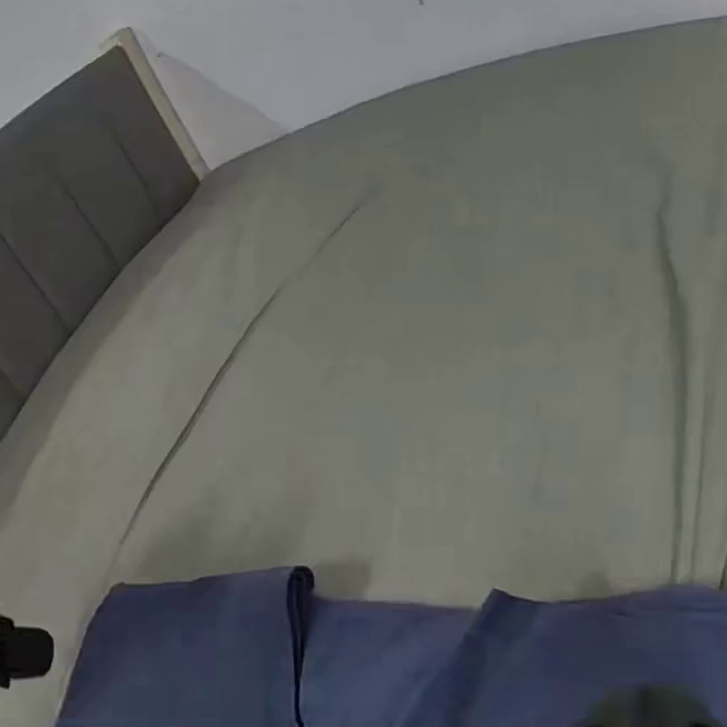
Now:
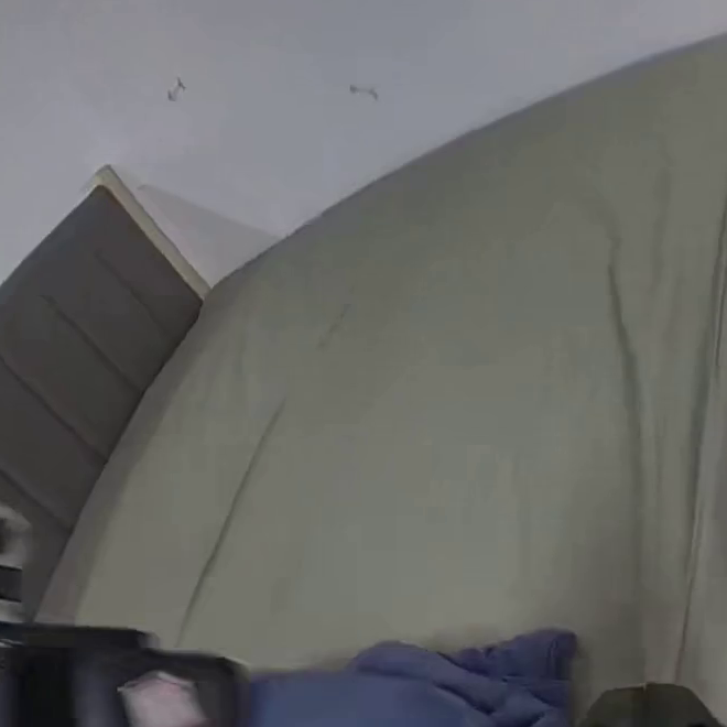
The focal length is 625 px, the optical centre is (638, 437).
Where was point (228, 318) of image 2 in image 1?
[224, 205]
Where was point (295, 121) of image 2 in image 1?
[334, 14]
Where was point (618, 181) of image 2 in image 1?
[673, 129]
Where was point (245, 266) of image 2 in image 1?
[249, 153]
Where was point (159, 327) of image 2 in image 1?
[150, 202]
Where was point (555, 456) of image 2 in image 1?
[586, 392]
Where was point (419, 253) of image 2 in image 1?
[446, 165]
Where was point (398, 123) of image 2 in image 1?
[439, 35]
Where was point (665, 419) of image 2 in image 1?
[713, 372]
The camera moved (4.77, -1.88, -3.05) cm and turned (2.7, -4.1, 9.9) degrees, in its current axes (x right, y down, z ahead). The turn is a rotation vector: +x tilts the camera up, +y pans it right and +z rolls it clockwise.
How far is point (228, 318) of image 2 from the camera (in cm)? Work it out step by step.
In image 1: (224, 205)
Lens distortion: too large to triangulate
Depth ≈ 94.4 cm
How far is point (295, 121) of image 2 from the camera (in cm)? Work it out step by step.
In image 1: (334, 14)
Lens distortion: too large to triangulate
Depth ≈ 97.2 cm
